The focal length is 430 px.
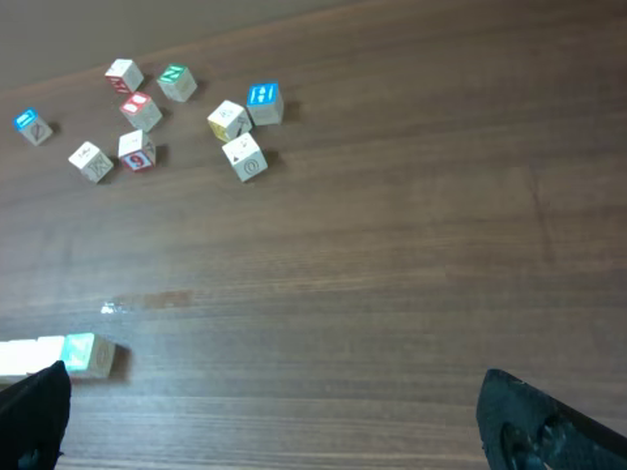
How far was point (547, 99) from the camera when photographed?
1.313ft

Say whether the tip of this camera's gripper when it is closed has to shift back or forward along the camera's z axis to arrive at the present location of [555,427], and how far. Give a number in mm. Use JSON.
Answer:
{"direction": "back", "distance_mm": 20}

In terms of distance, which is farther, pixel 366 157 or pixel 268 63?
pixel 268 63

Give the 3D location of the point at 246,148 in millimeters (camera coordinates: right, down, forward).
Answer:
(-65, -84, 404)

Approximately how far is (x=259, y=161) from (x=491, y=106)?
223 millimetres

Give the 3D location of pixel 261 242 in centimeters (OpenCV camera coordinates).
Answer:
(-4.8, 0.7, 38.4)

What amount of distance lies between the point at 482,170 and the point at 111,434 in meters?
0.38

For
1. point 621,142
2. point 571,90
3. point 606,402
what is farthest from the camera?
point 571,90

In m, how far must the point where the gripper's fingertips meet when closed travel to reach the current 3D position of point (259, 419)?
0.24

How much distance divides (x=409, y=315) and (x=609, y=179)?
0.19m

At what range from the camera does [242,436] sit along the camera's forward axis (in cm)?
30.5

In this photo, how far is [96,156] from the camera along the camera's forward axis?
45.0 centimetres

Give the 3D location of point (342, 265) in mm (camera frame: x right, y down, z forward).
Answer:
(23, 25, 356)

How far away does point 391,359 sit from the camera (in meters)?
0.31

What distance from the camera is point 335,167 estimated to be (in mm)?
409

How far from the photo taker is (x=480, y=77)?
16.91 inches

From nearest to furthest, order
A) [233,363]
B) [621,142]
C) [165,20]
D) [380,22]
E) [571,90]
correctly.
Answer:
[233,363], [621,142], [571,90], [380,22], [165,20]

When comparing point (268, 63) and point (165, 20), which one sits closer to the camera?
point (268, 63)

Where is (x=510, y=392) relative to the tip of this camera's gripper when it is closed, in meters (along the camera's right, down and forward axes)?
(0.048, -0.003, -0.007)

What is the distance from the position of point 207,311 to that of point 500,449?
0.30 metres

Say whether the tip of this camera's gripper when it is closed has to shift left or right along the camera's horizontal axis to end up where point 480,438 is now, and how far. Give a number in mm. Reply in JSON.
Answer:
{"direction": "right", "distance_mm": 114}

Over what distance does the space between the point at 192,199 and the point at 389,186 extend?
196 millimetres

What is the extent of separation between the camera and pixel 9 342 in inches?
13.67

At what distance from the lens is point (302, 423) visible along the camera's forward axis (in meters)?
0.30

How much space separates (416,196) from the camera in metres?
0.38

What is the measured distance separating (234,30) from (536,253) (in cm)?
45.7

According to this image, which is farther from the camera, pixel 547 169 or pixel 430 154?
pixel 430 154
